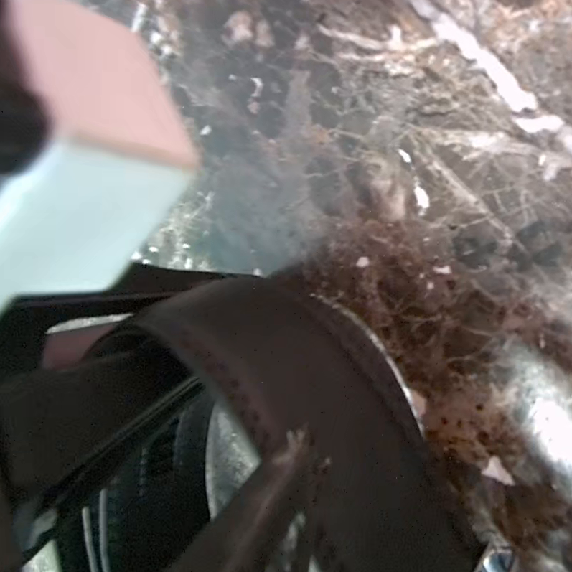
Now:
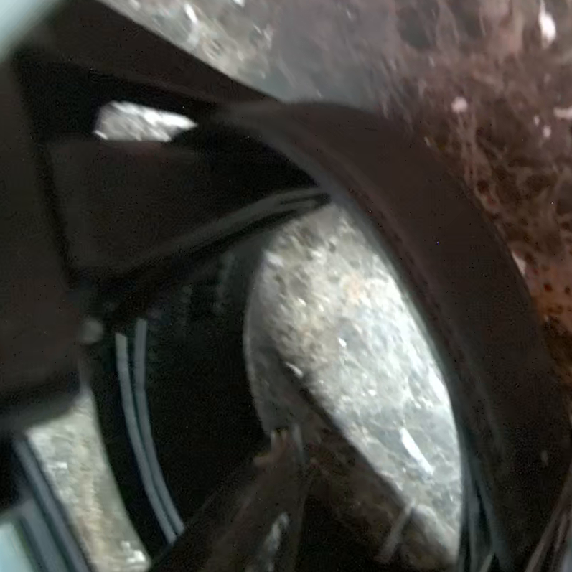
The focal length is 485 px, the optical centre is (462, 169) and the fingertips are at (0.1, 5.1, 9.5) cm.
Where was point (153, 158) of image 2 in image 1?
[87, 369]
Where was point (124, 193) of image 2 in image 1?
[61, 408]
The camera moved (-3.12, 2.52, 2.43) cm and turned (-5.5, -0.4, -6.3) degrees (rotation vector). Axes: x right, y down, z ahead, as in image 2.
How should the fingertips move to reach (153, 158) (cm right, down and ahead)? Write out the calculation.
Same point in image 1: (87, 369)
Lens distortion: small, but non-square pixels can throw off triangulation
Depth ≈ 8.9 cm
Right of the camera = (x - centre x) · depth / focal length = (153 - 462) · 8.9 / 485 = -5.7 cm
Down from the camera = (y - centre y) · depth / focal length = (158 - 169) · 8.9 / 485 = -0.2 cm
From the fingertips = (right, down, depth) - fingertips = (-5.7, -0.2, 8.9) - (0.1, 5.1, 9.5) = (-5.8, -5.3, -0.6) cm
Between the fingers? no
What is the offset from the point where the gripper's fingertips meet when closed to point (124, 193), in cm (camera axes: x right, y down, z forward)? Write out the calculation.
Same point in image 1: (61, 408)
Lens distortion: small, but non-square pixels can throw off triangulation
Depth ≈ 8.3 cm
Right of the camera = (x - centre x) · depth / focal length = (124 - 462) · 8.3 / 485 = -5.8 cm
Down from the camera = (y - centre y) · depth / focal length = (193 - 169) · 8.3 / 485 = 0.4 cm
From the fingertips = (right, down, depth) - fingertips = (-5.8, 0.4, 8.3) - (0.1, 5.1, 9.5) = (-5.9, -4.7, -1.2) cm
Between the fingers? no
